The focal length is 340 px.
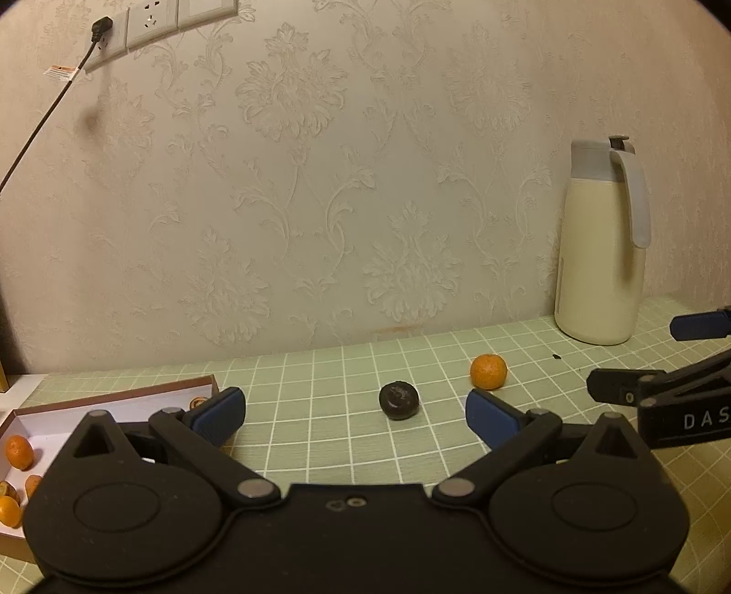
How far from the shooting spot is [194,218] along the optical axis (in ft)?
1.362

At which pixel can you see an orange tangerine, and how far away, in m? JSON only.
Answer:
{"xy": [488, 371], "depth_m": 0.331}

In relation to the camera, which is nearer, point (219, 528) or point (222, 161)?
point (219, 528)

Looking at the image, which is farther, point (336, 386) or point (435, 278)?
point (435, 278)

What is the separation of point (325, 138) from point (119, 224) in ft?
1.068

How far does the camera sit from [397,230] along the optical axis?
0.446 m

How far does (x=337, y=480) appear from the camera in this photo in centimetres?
25.5

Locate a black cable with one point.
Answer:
(41,124)

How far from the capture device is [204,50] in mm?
327

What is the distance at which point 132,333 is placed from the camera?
0.463 meters

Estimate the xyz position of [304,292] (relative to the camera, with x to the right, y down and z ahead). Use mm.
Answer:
(-75, -24, 466)

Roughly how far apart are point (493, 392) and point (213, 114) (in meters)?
0.485

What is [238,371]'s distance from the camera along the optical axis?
42.9 centimetres

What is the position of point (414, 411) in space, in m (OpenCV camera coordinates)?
(0.054, 0.099, 0.317)

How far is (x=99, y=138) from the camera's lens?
348 millimetres

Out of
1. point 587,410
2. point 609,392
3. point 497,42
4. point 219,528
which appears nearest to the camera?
point 219,528

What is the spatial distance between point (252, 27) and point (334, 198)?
11.04 inches

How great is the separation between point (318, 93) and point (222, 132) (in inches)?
5.34

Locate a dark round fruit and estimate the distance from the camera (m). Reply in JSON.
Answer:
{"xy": [399, 400], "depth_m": 0.315}

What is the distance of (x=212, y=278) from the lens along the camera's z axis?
0.447 meters
